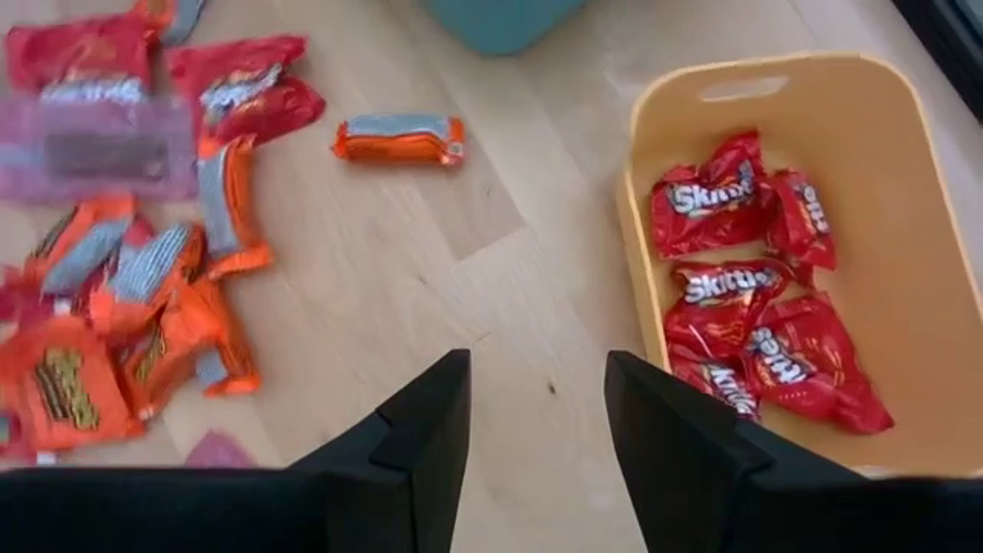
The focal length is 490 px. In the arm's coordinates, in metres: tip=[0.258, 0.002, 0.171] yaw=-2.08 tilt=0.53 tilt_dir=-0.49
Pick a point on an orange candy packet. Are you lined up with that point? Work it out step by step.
Orange candy packet: pixel (59, 375)
Spot straight below the gripper: (516, 365)
Gap right in the picture ≈ -0.241 m
Gap up in the picture ≈ -0.006 m
Picture right, in the arm's axes = (cos(yaw), sin(yaw)) = (cos(-2.08), sin(-2.08)) = (-0.487, -0.873)
Picture up, in the arm's axes = (-sin(yaw), cos(yaw)) = (0.873, -0.487)
Move = gap right * picture right + gap up * picture up = -0.241 * (-0.487, -0.873) + (-0.006) * (0.873, -0.487) = (0.112, 0.213) m
New position = tip + move = (0.258, 0.002) + (0.112, 0.213) = (0.370, 0.215) m
Distance to move = sqrt(0.112^2 + 0.213^2) = 0.241 m
Lined up (within 0.02 m)? 0.241 >= 0.02, so no
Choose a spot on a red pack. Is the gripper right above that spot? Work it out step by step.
Red pack: pixel (807, 377)
Spot straight below the gripper: (516, 365)
Gap right in the picture ≈ 0.157 m
Gap up in the picture ≈ -0.006 m
Picture right, in the arm's axes = (cos(yaw), sin(yaw)) = (cos(-2.08), sin(-2.08)) = (-0.487, -0.873)
Picture up, in the arm's axes = (-sin(yaw), cos(yaw)) = (0.873, -0.487)
Move = gap right * picture right + gap up * picture up = 0.157 * (-0.487, -0.873) + (-0.006) * (0.873, -0.487) = (-0.082, -0.134) m
New position = tip + move = (0.258, 0.002) + (-0.082, -0.134) = (0.176, -0.132) m
Distance to move = sqrt((-0.082)^2 + (-0.134)^2) = 0.157 m
Lined up (within 0.02 m)? 0.157 >= 0.02, so no
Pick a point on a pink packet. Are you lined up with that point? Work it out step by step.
Pink packet: pixel (83, 151)
Spot straight below the gripper: (516, 365)
Gap right in the picture ≈ -0.256 m
Gap up in the picture ≈ 0.124 m
Picture right, in the arm's axes = (cos(yaw), sin(yaw)) = (cos(-2.08), sin(-2.08)) = (-0.487, -0.873)
Picture up, in the arm's axes = (-sin(yaw), cos(yaw)) = (0.873, -0.487)
Move = gap right * picture right + gap up * picture up = -0.256 * (-0.487, -0.873) + 0.124 * (0.873, -0.487) = (0.233, 0.163) m
New position = tip + move = (0.258, 0.002) + (0.233, 0.163) = (0.491, 0.165) m
Distance to move = sqrt(0.233^2 + 0.163^2) = 0.284 m
Lined up (within 0.02 m)? 0.284 >= 0.02, so no
